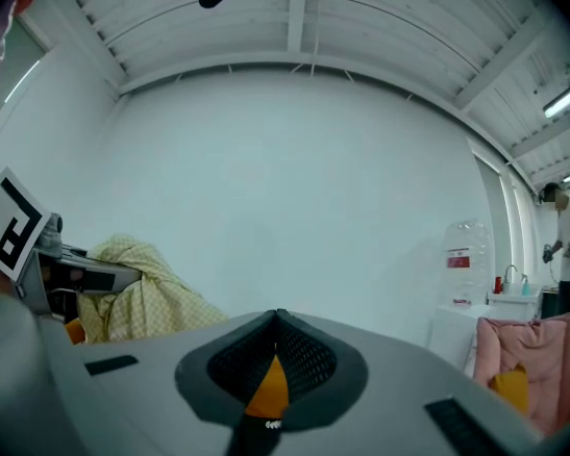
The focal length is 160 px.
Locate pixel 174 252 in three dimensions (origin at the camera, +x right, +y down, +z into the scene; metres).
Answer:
(-0.582, 0.128, 0.719)

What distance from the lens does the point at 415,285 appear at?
725 millimetres

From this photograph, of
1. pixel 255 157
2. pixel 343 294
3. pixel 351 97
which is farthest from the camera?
pixel 351 97

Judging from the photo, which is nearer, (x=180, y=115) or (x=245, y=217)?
(x=245, y=217)

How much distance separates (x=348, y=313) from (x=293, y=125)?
112.1cm

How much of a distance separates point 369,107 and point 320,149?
655mm

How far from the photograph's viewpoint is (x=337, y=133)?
2.934ft

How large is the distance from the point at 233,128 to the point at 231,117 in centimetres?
11.7

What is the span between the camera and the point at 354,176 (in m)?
0.837

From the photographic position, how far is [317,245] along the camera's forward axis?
2.481 feet

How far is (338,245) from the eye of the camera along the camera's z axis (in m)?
0.760

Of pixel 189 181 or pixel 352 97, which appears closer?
pixel 189 181

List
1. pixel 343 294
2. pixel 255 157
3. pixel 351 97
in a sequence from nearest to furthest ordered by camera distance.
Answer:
pixel 343 294, pixel 255 157, pixel 351 97

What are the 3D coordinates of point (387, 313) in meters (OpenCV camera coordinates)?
(0.546, 0.454, 0.694)

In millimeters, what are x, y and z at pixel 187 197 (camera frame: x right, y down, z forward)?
(-543, -173, 779)

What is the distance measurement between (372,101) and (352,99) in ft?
0.613

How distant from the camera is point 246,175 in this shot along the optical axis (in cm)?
81.5

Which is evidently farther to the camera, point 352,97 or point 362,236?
point 352,97

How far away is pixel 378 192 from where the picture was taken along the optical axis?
825 mm

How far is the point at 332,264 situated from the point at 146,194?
1165mm

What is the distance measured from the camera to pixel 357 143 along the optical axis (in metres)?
0.887

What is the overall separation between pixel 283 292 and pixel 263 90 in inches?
54.25

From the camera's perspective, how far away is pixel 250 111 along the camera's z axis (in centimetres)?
90.9
